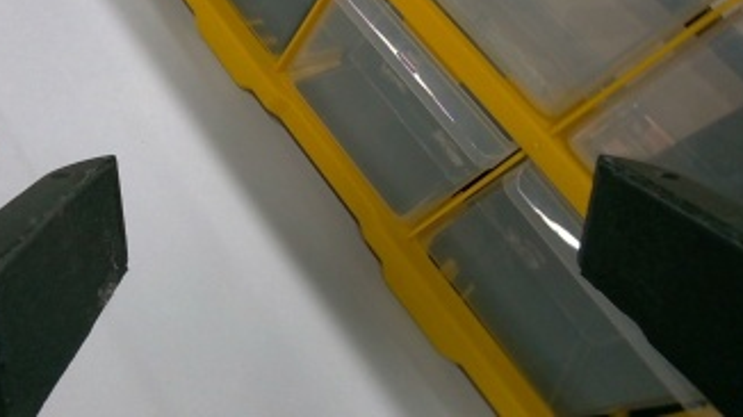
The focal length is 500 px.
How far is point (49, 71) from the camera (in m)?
0.25
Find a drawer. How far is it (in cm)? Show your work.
Location: (420, 137)
Opposite edges: (318, 24), (461, 186)
Apparent span = sqrt((461 - 318)^2 + (186 - 24)^2) = 216 px
Actual span: about 11.1 cm
Depth = focal length * actual span / apparent span = 500 * 11.1 / 216 = 25.7 cm
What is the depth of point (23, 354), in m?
0.06
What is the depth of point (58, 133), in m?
0.23
